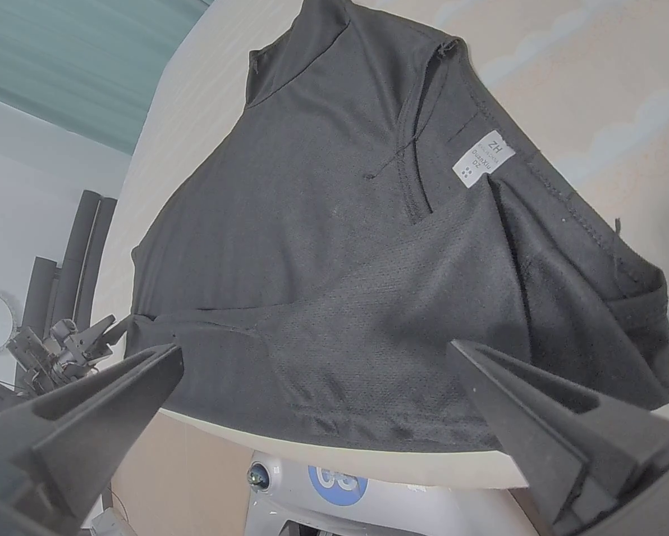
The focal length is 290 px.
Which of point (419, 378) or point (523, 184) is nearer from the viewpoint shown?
point (523, 184)

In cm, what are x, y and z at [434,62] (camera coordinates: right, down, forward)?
(7.0, -13.2, 15.8)

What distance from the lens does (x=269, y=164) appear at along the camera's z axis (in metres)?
0.257

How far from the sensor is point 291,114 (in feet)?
0.816

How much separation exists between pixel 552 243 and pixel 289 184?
192 millimetres

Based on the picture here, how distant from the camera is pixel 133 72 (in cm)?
138.3

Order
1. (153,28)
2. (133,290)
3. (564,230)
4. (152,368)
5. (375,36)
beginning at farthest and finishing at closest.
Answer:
(153,28) > (133,290) > (375,36) > (564,230) > (152,368)

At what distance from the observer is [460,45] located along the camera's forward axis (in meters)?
0.147

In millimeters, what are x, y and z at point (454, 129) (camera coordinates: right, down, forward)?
(72, -77, 150)

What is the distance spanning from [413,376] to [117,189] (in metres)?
2.764

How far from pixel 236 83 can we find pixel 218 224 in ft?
0.794

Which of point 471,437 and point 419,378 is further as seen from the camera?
point 419,378

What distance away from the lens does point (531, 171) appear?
122mm

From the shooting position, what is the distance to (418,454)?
0.463 feet

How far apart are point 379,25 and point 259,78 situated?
0.582 feet

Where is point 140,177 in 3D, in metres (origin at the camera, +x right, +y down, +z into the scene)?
(-0.545, -0.233, 0.682)

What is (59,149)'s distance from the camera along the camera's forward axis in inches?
63.68

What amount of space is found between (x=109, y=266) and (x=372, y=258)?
866 mm

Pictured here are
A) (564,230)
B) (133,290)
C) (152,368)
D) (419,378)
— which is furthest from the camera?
(133,290)

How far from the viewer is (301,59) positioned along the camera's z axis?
0.809 ft

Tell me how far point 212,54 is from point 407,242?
679 mm

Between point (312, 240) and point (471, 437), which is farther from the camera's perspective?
point (312, 240)

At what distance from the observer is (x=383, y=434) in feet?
0.497
